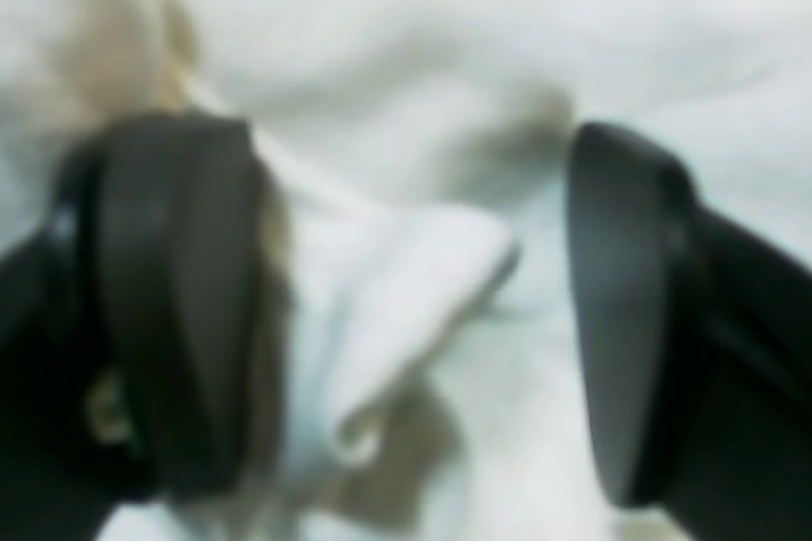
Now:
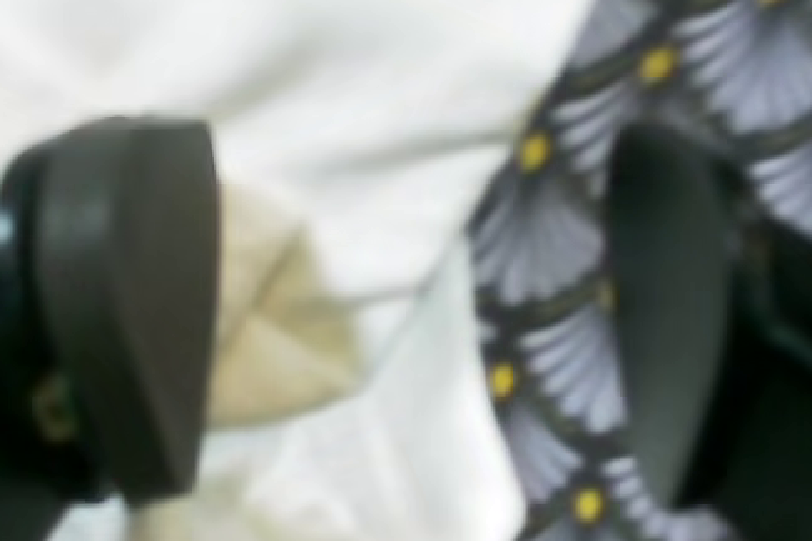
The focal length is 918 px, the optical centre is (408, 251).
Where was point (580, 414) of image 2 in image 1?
out of view
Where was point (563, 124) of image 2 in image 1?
out of view
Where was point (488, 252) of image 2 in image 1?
hidden
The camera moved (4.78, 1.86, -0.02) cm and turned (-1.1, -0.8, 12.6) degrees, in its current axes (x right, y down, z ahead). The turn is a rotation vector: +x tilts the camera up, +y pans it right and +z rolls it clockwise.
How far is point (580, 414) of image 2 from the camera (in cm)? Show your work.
Match in image 1: out of view, so can't triangulate
Estimated depth ≈ 16.1 cm
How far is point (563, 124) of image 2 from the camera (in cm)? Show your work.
Match in image 1: out of view, so can't triangulate
Estimated depth ≈ 15.1 cm
